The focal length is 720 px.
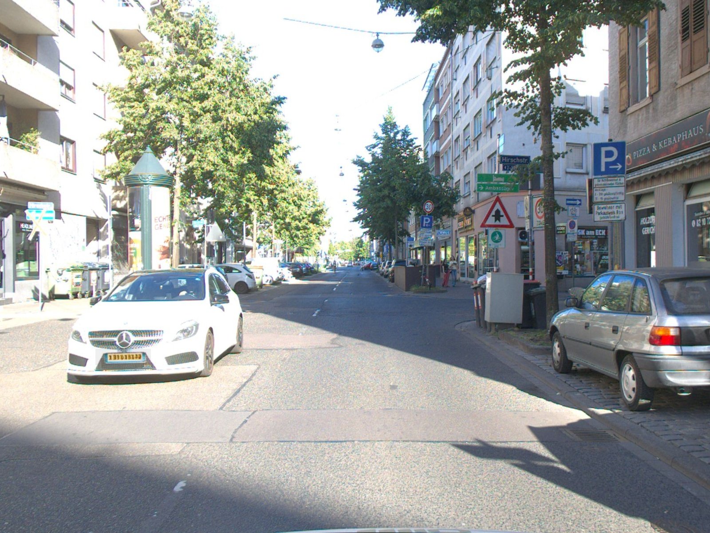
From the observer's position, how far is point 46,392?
28.9ft

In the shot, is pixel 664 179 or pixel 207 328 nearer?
pixel 207 328

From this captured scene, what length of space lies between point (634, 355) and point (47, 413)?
6114 mm

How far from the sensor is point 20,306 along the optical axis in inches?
979

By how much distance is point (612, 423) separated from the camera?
7210mm

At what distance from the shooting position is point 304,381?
30.7 feet

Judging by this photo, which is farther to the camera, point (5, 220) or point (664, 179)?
point (5, 220)

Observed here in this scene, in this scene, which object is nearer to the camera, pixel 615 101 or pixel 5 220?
pixel 615 101

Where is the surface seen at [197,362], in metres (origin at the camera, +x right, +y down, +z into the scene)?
(-2.07, 1.21, 9.53)

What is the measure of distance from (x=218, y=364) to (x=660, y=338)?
592 cm

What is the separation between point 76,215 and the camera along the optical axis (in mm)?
31642

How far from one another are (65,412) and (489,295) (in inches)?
394

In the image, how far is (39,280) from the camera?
92.1 ft

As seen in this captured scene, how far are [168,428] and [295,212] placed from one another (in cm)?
5613

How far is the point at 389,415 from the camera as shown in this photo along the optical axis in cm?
723

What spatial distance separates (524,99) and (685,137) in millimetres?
3718

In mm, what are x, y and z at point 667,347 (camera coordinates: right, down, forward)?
(3023, 746, 6857)

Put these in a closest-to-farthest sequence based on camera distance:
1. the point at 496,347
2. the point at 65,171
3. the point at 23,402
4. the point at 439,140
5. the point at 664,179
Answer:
1. the point at 23,402
2. the point at 496,347
3. the point at 664,179
4. the point at 65,171
5. the point at 439,140

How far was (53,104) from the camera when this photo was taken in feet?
89.9

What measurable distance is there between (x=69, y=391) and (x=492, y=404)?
5.05 m

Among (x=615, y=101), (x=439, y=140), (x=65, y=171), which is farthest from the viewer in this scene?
(x=439, y=140)

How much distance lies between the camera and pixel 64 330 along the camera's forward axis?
1690cm

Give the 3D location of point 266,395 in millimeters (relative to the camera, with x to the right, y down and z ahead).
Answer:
(-1041, 1433, 8436)
